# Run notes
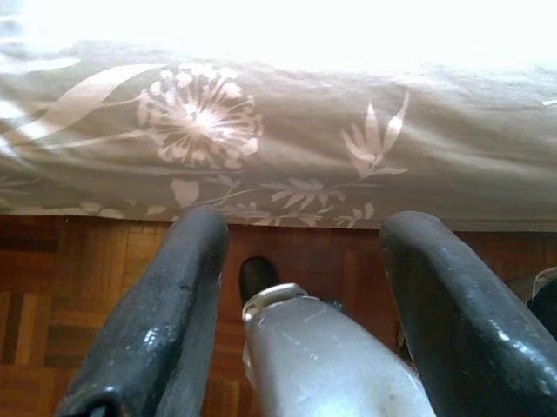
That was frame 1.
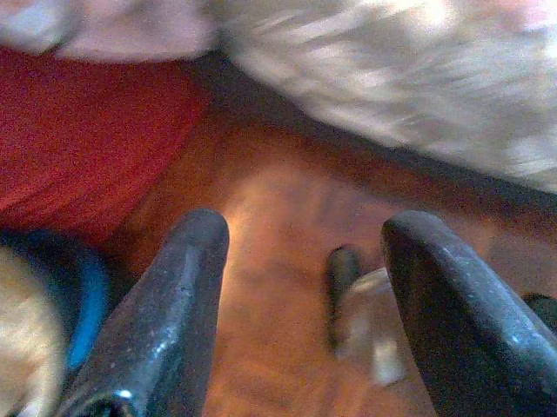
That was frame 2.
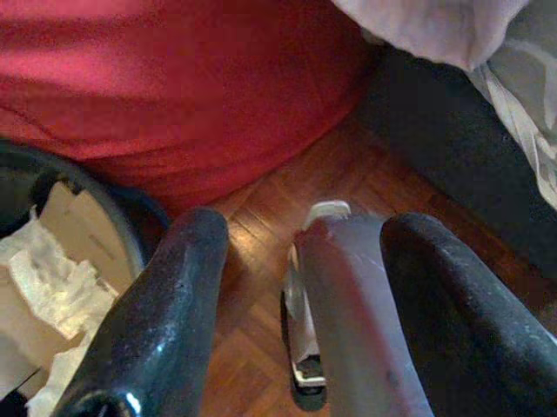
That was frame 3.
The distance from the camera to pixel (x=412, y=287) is 8.3 cm.
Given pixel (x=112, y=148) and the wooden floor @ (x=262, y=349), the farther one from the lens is the wooden floor @ (x=262, y=349).
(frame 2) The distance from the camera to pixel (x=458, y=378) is 6.5 cm.
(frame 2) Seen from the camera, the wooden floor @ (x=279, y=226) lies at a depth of 69.6 cm.
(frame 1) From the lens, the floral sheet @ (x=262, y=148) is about 26.8 cm away.
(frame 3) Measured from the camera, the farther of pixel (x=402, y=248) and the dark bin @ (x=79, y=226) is the dark bin @ (x=79, y=226).
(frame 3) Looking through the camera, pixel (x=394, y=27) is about 23.2 cm away.
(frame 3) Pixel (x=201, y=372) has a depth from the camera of 6.8 cm.
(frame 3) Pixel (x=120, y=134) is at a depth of 28.2 cm.
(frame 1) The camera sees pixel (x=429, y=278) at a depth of 7.3 cm.
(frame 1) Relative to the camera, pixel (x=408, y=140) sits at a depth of 25.9 cm.
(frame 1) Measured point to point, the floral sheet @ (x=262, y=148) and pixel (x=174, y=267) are 20.9 cm apart.
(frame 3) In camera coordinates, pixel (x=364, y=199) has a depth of 57.3 cm.
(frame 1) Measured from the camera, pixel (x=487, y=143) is 25.8 cm away.
